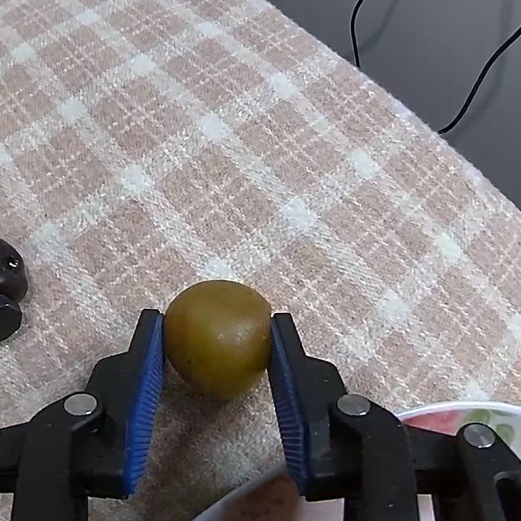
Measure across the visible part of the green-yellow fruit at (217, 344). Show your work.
Actual size ≈ 3.3 cm
Edge pixels: (217, 280), (217, 397)
Apparent size = 397 - 280 = 117 px
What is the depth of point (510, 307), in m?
0.14
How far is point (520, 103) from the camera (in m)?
0.28
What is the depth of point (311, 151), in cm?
16.6
